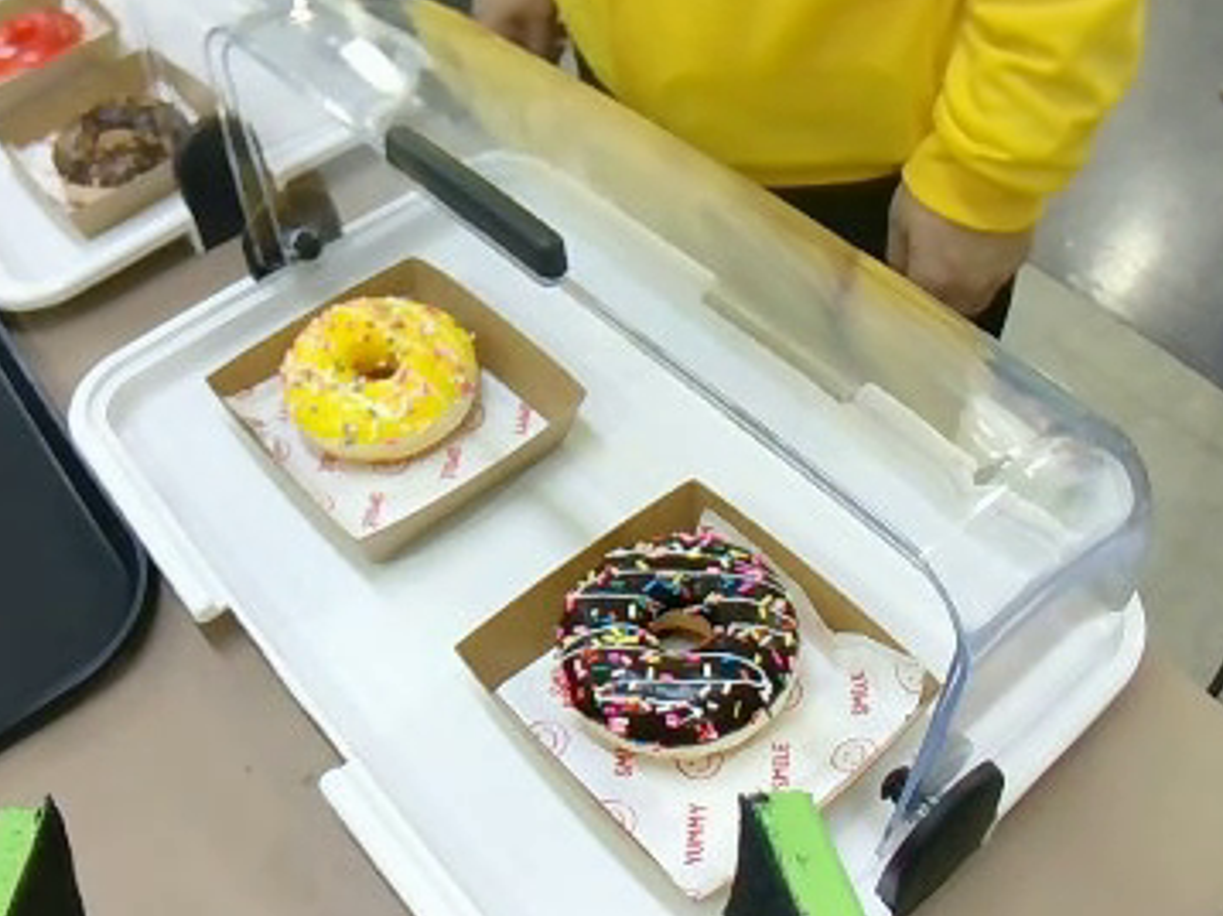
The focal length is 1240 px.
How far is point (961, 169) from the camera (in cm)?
55.4
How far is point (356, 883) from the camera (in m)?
0.453
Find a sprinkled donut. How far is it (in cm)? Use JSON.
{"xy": [691, 698], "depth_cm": 44.9}
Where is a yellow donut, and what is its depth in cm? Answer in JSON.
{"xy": [380, 374], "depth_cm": 59.4}
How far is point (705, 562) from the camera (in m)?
0.479
